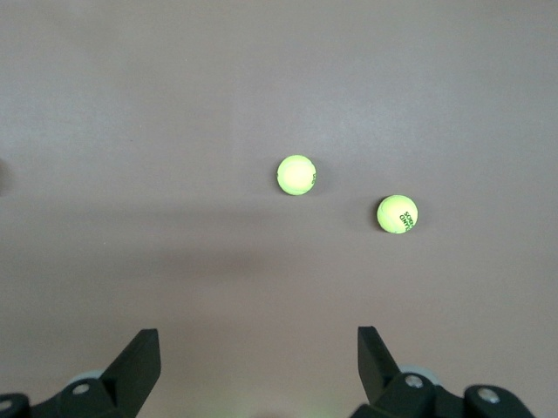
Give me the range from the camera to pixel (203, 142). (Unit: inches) 24 in
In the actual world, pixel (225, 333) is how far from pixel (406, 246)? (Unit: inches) 15 in
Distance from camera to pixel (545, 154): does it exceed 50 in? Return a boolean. false
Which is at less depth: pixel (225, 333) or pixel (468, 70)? pixel (468, 70)
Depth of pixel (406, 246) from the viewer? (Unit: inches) 25 in
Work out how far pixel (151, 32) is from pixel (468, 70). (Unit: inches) 22 in
